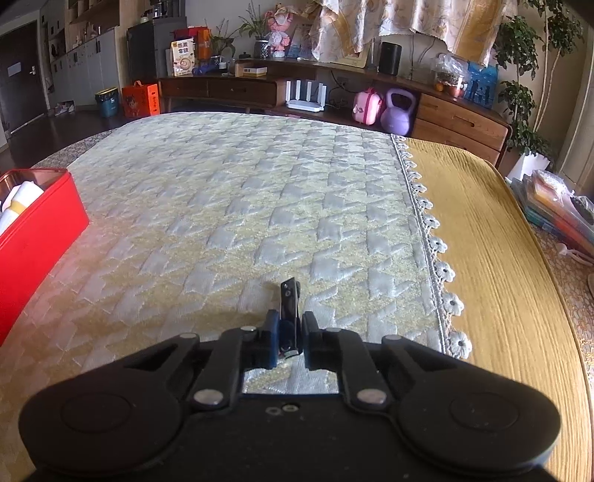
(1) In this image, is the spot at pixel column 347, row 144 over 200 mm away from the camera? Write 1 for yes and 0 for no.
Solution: 1
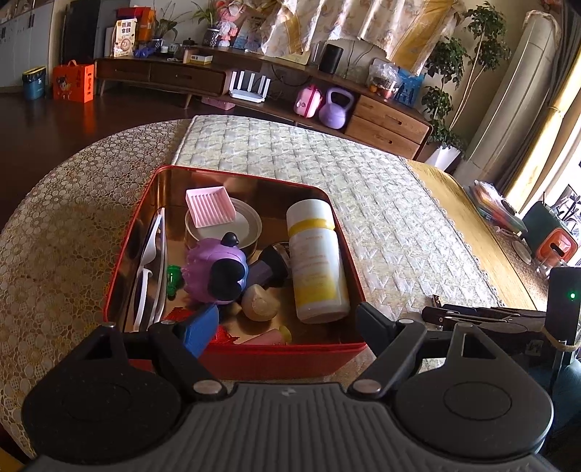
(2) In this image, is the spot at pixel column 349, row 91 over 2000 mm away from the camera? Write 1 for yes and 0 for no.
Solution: 0
